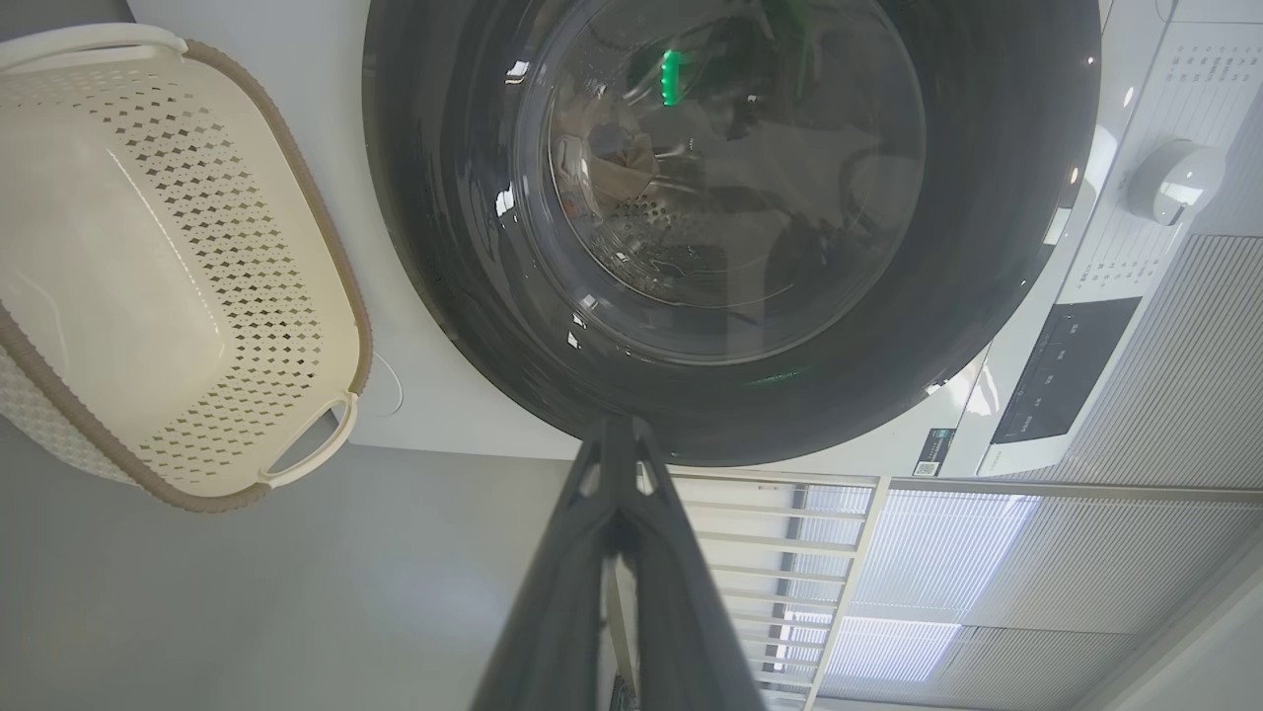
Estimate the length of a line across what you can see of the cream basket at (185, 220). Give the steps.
Real size ~ 28.9 cm
Edge pixels: (185, 43), (185, 508)
Apparent size = 508 - 43 = 465 px
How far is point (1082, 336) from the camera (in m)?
0.37
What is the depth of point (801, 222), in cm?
35.6
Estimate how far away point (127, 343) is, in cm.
36.6
